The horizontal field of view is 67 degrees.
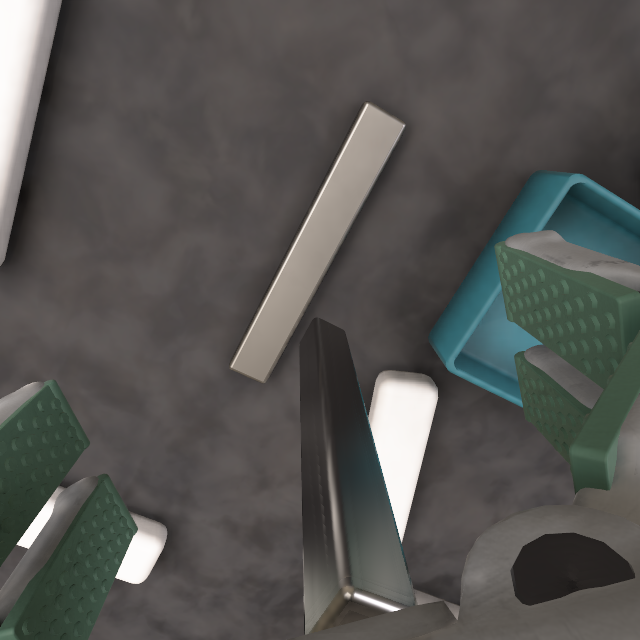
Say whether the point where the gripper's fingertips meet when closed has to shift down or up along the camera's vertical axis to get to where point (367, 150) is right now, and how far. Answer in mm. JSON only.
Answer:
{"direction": "up", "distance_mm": 125}

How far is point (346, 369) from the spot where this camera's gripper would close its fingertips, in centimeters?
2.4

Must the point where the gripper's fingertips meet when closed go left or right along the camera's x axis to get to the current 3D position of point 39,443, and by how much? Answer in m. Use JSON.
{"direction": "left", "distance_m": 0.058}

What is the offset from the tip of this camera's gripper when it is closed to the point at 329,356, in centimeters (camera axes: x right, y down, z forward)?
(0.8, -0.9, 2.2)

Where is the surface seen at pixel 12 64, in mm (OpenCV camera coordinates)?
(-166, -138, 263)

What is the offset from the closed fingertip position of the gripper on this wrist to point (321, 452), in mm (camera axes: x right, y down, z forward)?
(6, 8, -23)

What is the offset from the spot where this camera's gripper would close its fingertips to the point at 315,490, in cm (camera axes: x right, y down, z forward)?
(0.4, 1.4, -3.0)

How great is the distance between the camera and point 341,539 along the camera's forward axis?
7.9 cm

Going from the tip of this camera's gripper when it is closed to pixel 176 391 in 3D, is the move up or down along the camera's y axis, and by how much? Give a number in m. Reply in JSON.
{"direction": "down", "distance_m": 0.033}

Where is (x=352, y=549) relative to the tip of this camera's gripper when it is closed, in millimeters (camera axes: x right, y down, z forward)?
(10, 16, -50)

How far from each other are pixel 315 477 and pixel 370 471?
11 mm

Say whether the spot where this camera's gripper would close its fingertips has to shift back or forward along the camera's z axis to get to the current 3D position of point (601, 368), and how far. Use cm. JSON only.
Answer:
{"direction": "back", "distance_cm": 4.4}

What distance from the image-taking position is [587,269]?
0.279ft

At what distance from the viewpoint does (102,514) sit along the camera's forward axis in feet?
0.409

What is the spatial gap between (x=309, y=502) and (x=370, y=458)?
0.017 meters

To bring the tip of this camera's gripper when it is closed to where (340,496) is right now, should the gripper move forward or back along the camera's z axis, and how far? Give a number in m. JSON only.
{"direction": "back", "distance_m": 0.039}

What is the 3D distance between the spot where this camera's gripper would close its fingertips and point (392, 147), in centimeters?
22.0

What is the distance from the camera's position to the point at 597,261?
0.282 ft

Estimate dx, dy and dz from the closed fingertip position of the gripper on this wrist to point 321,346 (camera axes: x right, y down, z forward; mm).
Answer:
(6, -12, 27)

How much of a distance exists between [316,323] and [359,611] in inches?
4.41
